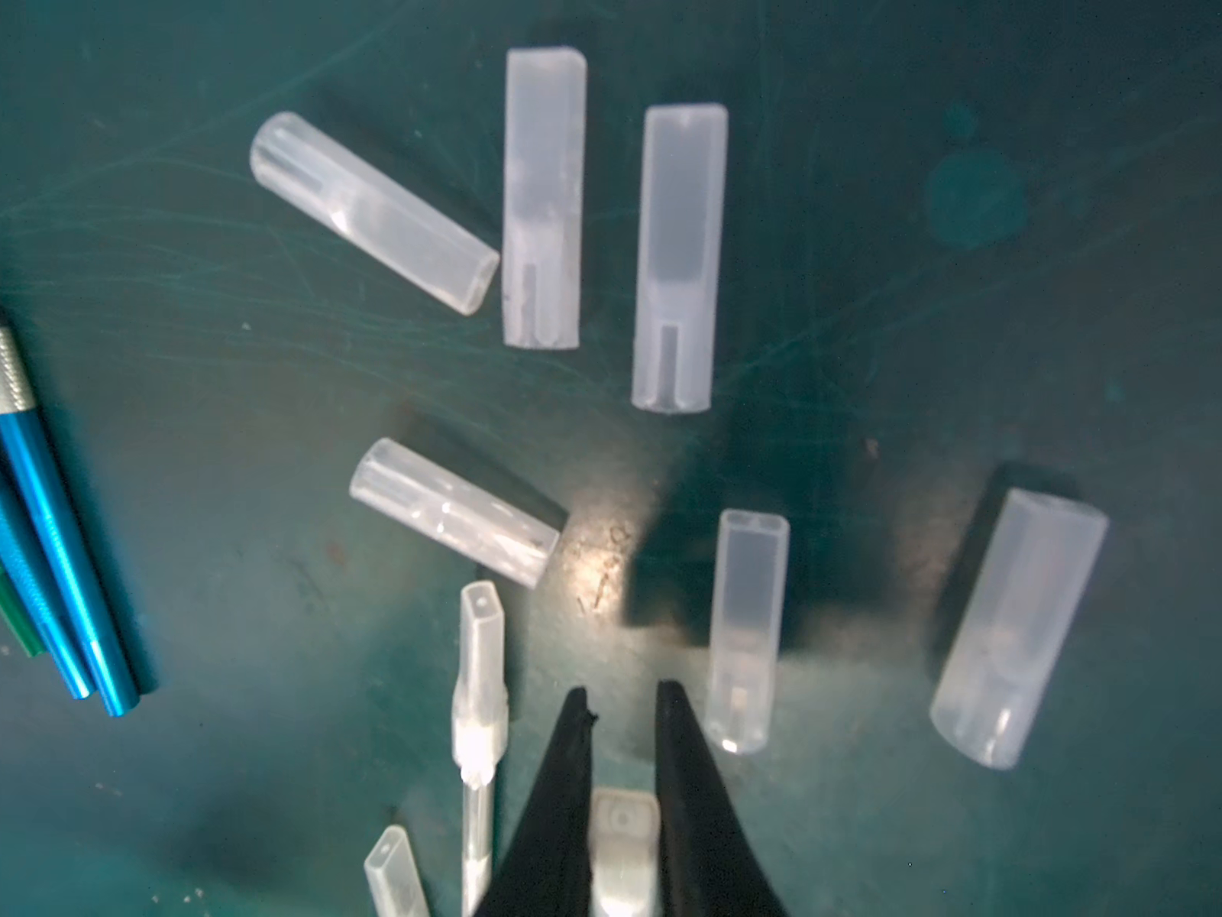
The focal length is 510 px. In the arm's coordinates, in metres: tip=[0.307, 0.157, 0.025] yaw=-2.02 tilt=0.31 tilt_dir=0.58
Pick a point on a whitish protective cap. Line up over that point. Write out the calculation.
Whitish protective cap: pixel (622, 849)
Where the gripper would land: (637, 660)
Offset right in the image ~ 0.006 m (measured parallel to the ground, though from here the point appears left of the landing spot)
Offset up in the image ~ 0.001 m
Image right, in the arm's axes = (cos(yaw), sin(yaw)) = (cos(-2.02), sin(-2.02)) = (-0.434, -0.901)
Image up, in the arm's axes = (-sin(yaw), cos(yaw)) = (0.901, -0.434)
Move = offset right * image right + offset up * image up = 0.006 * (-0.434, -0.901) + 0.001 * (0.901, -0.434) = (-0.002, -0.006) m
Goal = tip + move = (0.307, 0.157) + (-0.002, -0.006) = (0.305, 0.151) m
Length of the move = sqrt((-0.002)**2 + (-0.006)**2) = 0.006 m
Lined up already (within 0.02 m)? 0.006 < 0.02, so yes
